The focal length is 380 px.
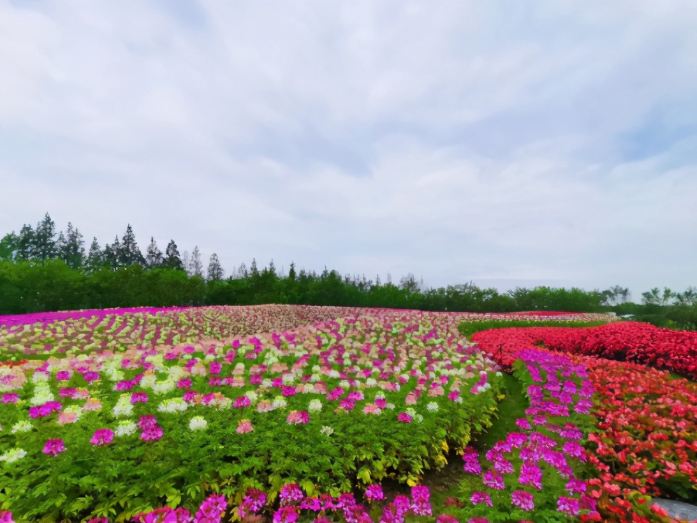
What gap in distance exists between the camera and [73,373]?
4.69 m

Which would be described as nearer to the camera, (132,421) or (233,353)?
(132,421)

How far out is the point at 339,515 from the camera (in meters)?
3.08

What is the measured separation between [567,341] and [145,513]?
31.0 feet

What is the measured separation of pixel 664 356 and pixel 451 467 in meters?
6.02

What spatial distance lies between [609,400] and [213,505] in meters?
5.14

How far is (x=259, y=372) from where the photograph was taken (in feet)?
16.8

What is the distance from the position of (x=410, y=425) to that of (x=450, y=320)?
34.4 feet

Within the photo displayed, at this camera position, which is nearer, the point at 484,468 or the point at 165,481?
the point at 165,481

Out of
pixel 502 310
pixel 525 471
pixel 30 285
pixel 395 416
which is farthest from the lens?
pixel 502 310

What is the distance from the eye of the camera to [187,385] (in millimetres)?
4195

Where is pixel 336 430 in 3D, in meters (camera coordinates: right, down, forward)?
(-0.12, 1.62, 3.63)

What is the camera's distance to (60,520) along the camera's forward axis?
276 cm

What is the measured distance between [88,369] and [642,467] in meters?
6.28

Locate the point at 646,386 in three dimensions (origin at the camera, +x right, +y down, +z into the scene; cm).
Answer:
(415, 174, 531)

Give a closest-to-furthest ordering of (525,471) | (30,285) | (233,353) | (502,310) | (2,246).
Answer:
(525,471) < (233,353) < (30,285) < (502,310) < (2,246)

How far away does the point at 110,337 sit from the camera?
951cm

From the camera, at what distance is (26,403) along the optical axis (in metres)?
3.75

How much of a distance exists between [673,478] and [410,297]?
20.8 meters

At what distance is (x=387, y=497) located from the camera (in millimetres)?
3609

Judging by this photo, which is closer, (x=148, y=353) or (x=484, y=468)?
(x=484, y=468)

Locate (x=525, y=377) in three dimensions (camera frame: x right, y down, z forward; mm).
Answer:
(2898, 1919, 6247)

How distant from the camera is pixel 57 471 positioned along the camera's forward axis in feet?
9.17
